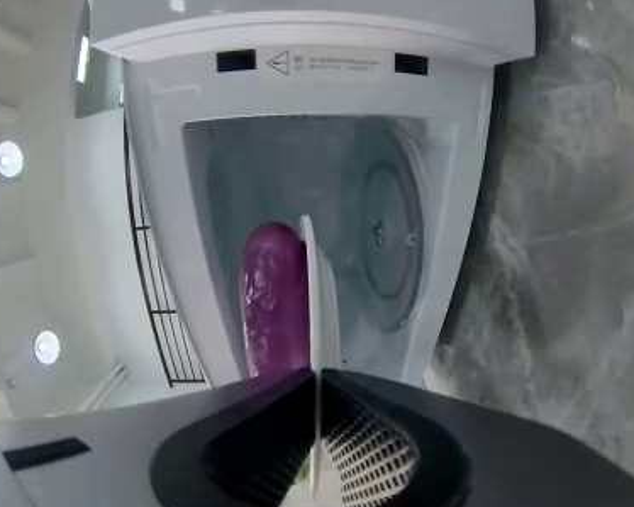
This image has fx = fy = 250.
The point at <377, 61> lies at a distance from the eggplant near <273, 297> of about fourteen centimetres.
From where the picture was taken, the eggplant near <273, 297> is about twelve centimetres away.
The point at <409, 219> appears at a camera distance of twenty-three centimetres.
